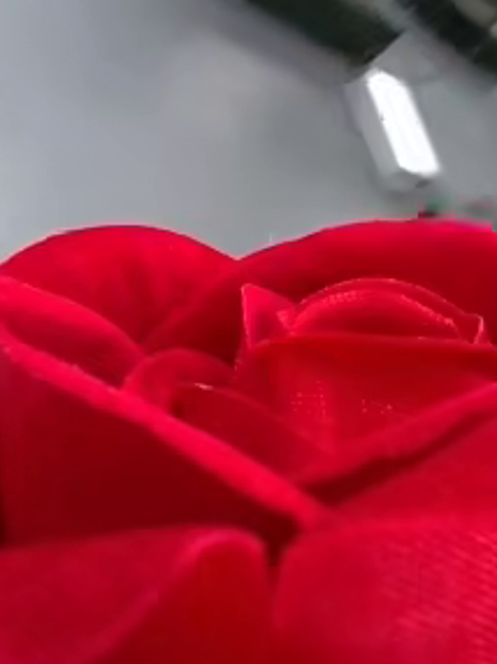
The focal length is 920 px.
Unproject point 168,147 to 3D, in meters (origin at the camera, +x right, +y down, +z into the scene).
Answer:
(-0.178, -0.417, 2.152)

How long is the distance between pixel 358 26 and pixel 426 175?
507 millimetres

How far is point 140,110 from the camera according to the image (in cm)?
215.5

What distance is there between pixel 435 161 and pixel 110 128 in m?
1.255

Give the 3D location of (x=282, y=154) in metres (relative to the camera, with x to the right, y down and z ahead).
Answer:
(0.093, -0.467, 2.469)

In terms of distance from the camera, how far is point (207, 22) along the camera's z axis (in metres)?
2.552

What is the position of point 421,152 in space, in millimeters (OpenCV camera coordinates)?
(547, -564, 2891)

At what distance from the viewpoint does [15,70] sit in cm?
193.2

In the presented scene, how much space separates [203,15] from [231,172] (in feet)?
1.797

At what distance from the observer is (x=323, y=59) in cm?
292.3

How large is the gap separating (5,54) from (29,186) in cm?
32.8

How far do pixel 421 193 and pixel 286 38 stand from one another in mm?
614

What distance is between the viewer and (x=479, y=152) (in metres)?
3.375

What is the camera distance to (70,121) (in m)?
1.971

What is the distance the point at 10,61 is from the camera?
194.0 cm

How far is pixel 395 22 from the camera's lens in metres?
2.959

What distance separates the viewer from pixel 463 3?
11.592 ft
